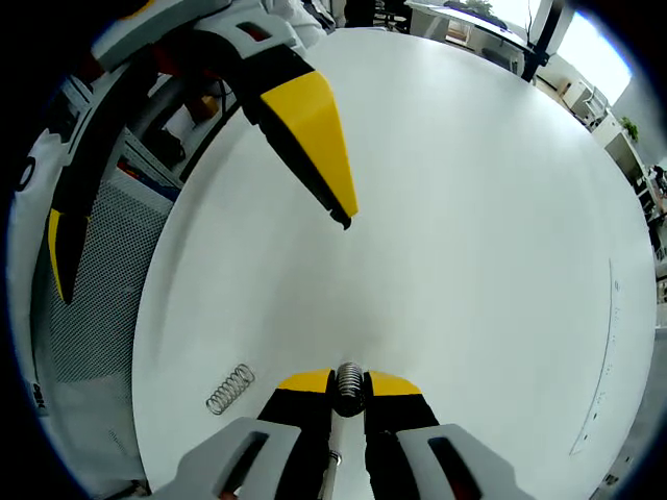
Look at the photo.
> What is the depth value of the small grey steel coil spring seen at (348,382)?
9.9 centimeters
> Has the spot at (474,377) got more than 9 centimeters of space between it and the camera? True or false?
true
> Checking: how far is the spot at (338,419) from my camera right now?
13.2 centimeters
